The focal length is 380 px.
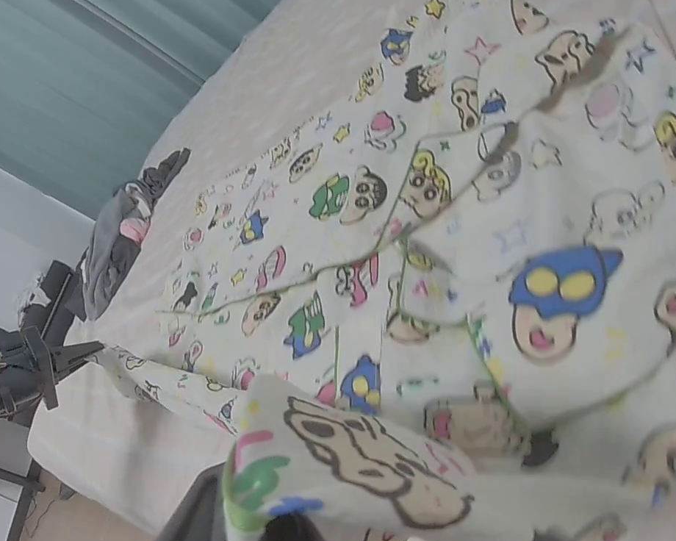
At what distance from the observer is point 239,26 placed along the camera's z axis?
1.455m

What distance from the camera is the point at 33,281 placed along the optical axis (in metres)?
2.143

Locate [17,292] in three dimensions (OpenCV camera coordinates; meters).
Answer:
(-2.239, 0.169, 2.061)

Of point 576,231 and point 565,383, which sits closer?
point 565,383

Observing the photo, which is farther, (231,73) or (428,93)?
(231,73)

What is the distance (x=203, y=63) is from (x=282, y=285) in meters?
1.677

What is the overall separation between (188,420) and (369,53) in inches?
18.82

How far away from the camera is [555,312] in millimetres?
150

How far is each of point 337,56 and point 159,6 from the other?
1380 millimetres

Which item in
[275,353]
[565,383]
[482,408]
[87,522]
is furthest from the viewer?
[87,522]

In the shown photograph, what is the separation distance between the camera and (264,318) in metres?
0.337

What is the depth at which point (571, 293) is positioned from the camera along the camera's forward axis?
0.149m

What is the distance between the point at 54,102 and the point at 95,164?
0.498 metres

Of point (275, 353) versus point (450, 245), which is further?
point (275, 353)

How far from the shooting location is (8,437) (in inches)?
69.62

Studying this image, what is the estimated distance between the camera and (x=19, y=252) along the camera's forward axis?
2.079 meters

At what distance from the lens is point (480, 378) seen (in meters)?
0.180

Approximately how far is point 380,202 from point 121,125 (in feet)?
6.832

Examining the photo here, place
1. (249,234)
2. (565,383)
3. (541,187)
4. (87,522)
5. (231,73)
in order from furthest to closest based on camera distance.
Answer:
1. (87,522)
2. (231,73)
3. (249,234)
4. (541,187)
5. (565,383)

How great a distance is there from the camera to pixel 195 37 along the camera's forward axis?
4.823 feet

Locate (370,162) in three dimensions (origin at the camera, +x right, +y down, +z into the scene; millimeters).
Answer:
(30, -92, 327)

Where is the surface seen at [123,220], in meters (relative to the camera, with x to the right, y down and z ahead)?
(-0.553, -0.133, 0.883)

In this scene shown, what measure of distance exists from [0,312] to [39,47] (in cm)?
182.4
